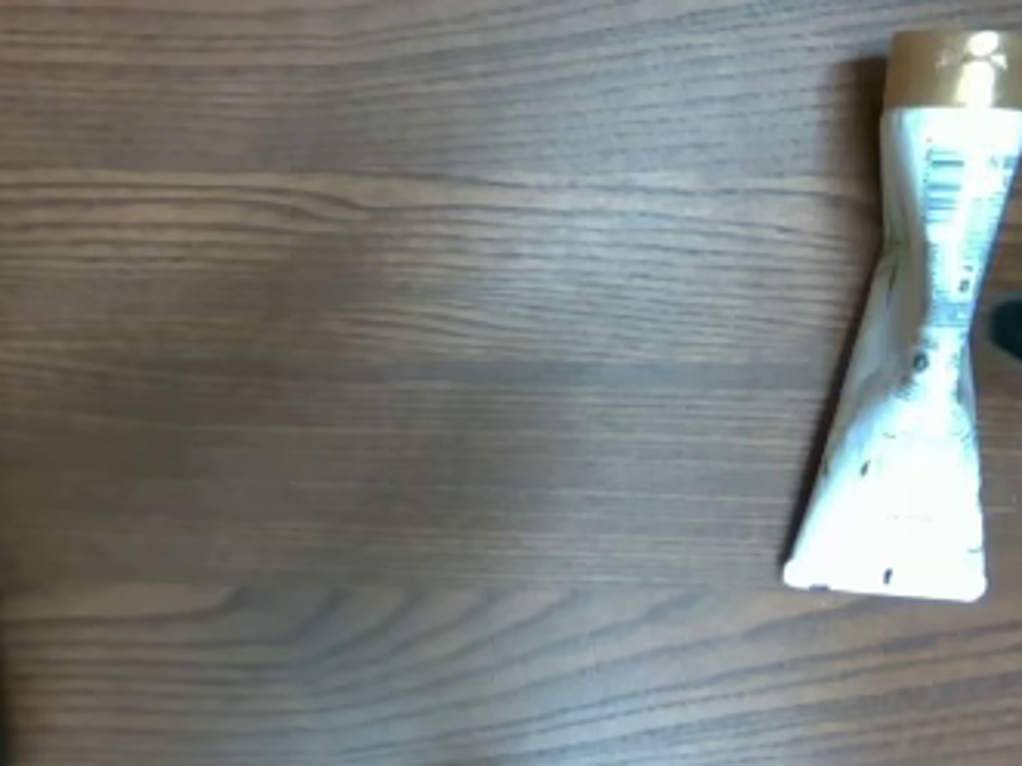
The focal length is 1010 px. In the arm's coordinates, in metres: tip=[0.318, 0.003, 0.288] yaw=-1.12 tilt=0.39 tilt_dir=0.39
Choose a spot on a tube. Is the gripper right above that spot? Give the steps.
Tube: pixel (890, 535)
Spot straight below the gripper: (469, 390)
Error right in the image ≈ 0.158 m
Error up in the image ≈ -0.050 m
Image right, in the arm's axes = (cos(yaw), sin(yaw)) = (cos(-1.12), sin(-1.12)) = (0.436, -0.900)
Image up, in the arm's axes = (-sin(yaw), cos(yaw)) = (0.900, 0.436)
Move = error right * image right + error up * image up = 0.158 * (0.436, -0.900) + (-0.050) * (0.900, 0.436) = (0.024, -0.164) m
Target = tip + move = (0.318, 0.003) + (0.024, -0.164) = (0.342, -0.161) m
Length of the move = sqrt(0.024^2 + (-0.164)^2) = 0.166 m
Lined up (within 0.02 m)? 0.166 >= 0.02, so no
